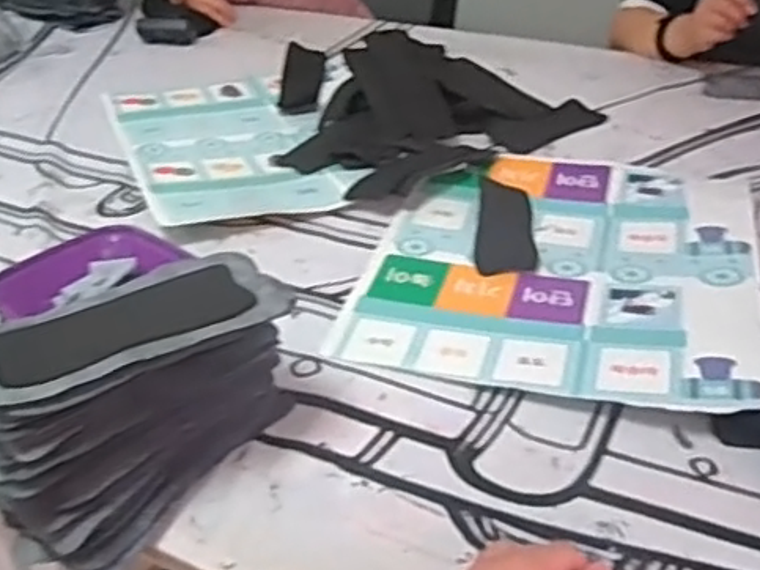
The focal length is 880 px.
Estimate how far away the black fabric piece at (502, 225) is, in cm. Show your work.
Edge pixels: (486, 175), (485, 275)
True size ≈ 11.1 cm
Apparent size = √((486 - 485)² + (275 - 175)²) = 100 px
Distance = focal length × true size / apparent size = 880 × 11.1 / 100 = 97.7 cm
